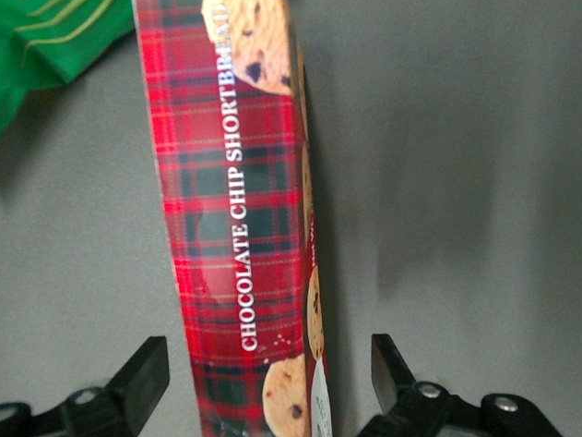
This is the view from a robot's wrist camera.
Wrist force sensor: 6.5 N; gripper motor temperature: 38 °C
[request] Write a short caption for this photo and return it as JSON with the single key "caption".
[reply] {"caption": "A red tartan box of chocolate chip shortbread on a grey surface"}
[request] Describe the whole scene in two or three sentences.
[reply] A red tartan box labelled "CHOCOLATE CHIP SHORTBREAD" and decorated with cookie pictures lies on a plain grey surface. Part of a shiny green item with yellowish lines shows in the top left corner. Two black gripper fingers reach in from the bottom corners.
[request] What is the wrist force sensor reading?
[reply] The wrist force sensor reads 6.5 N.
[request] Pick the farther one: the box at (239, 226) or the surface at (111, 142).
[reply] surface at (111, 142)
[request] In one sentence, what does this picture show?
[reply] A red plaid box of chocolate chip shortbread lies on a grey surface in front of a black two-fingered gripper.
